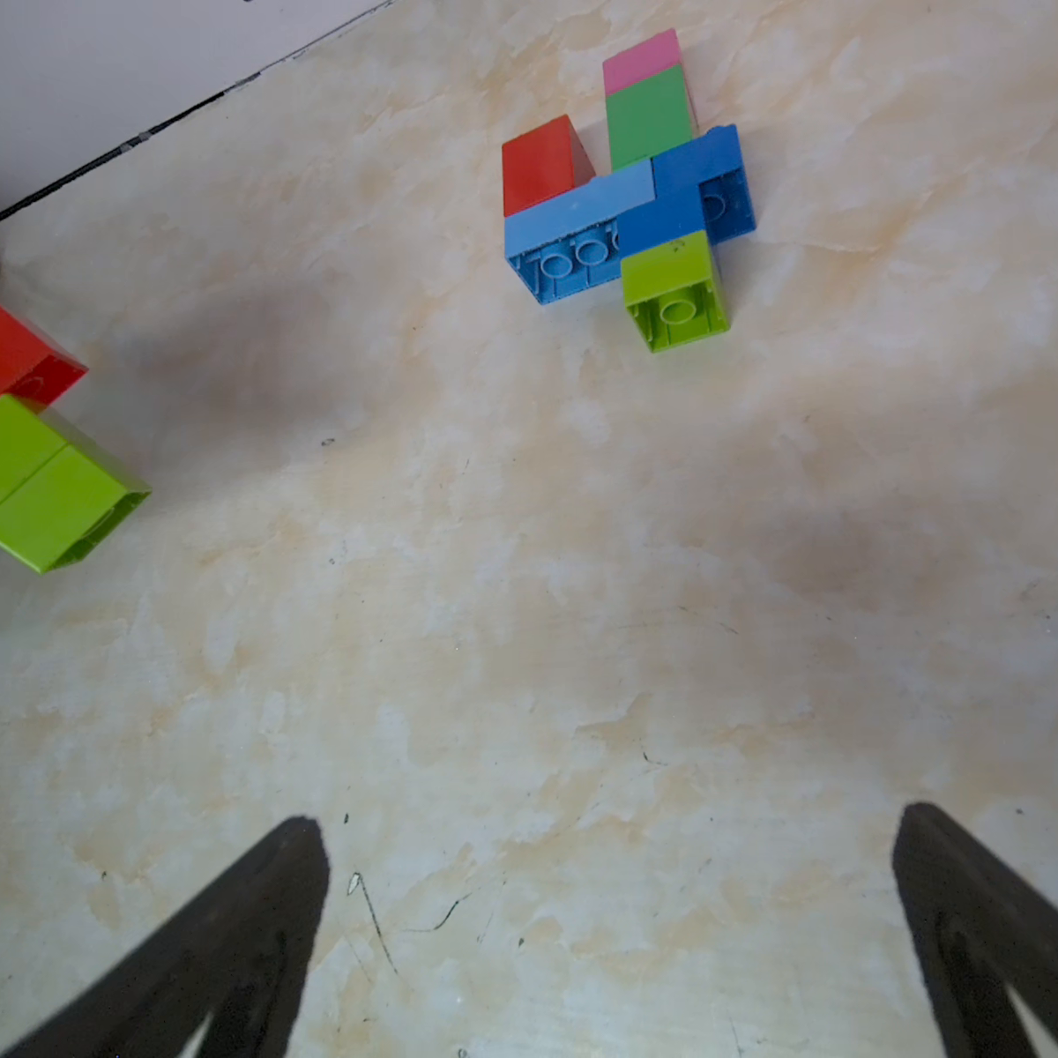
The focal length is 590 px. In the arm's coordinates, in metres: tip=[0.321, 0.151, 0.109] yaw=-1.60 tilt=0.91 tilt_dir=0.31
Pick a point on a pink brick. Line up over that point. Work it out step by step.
Pink brick: at (652, 56)
Where the gripper would land: (740, 807)
Gap right in the image ≈ -0.008 m
Gap up in the image ≈ 0.259 m
Image right, in the arm's axes = (cos(yaw), sin(yaw)) = (cos(-1.60), sin(-1.60)) = (-0.029, -1.000)
Image up, in the arm's axes = (-sin(yaw), cos(yaw)) = (1.000, -0.029)
Move = gap right * image right + gap up * image up = -0.008 * (-0.029, -1.000) + 0.259 * (1.000, -0.029) = (0.259, 0.000) m
Goal = tip + move = (0.321, 0.151) + (0.259, 0.000) = (0.580, 0.151) m
Length of the move = sqrt(0.259^2 + 0.000^2) = 0.259 m
Lined up before the move (within 0.02 m)? 0.259 >= 0.02, so no
